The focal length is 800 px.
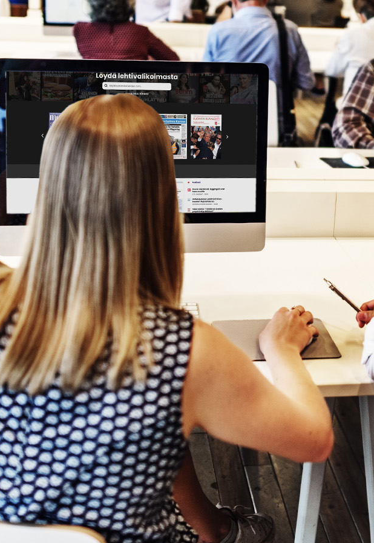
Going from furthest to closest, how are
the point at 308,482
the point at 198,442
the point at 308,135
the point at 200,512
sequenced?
the point at 308,135 > the point at 198,442 > the point at 308,482 > the point at 200,512

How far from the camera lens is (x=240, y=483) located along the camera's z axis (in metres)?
2.27

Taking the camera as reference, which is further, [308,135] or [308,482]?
[308,135]

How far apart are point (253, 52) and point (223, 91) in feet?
8.17

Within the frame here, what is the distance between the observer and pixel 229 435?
1.00 m

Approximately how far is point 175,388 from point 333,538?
1307mm

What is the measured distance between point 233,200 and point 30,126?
1.50 feet

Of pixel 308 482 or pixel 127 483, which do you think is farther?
pixel 308 482

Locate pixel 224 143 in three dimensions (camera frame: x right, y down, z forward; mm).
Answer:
(79, -271, 1677)

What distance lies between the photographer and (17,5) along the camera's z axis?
6.49 metres

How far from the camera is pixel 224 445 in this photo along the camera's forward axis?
249 centimetres

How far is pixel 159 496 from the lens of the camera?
1022 mm

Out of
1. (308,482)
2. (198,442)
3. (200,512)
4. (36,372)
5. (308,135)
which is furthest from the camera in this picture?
(308,135)

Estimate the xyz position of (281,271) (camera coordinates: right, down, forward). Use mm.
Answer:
(225, 1, 1903)

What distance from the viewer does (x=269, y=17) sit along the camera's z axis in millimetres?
3993

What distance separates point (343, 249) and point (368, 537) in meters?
0.74

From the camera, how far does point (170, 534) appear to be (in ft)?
3.64

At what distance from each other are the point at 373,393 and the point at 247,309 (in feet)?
1.16

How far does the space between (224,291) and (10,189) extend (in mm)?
516

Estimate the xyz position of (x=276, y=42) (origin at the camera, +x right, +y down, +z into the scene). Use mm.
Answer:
(457, -1176, 4000)

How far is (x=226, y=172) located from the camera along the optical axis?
171cm

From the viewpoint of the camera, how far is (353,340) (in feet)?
5.27

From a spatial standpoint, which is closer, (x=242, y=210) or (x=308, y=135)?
(x=242, y=210)
